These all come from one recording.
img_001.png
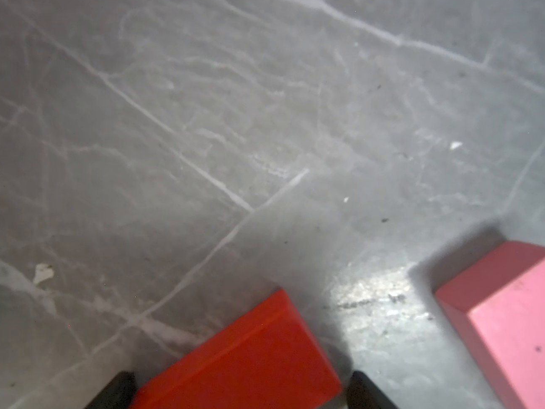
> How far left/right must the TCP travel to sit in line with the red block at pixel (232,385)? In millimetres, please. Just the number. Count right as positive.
-2
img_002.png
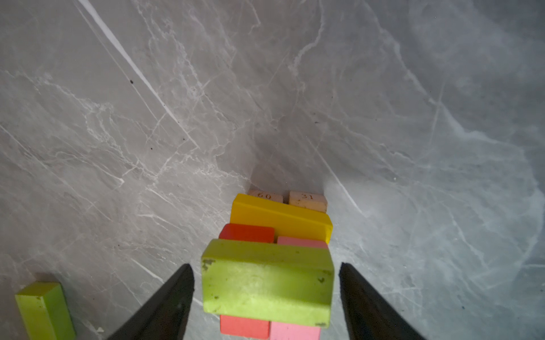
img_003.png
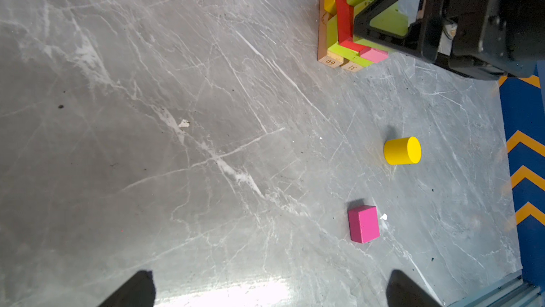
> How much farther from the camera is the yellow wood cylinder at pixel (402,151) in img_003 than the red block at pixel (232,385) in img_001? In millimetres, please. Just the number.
205
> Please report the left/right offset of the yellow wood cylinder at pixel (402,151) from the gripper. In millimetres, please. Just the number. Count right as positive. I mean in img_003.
158
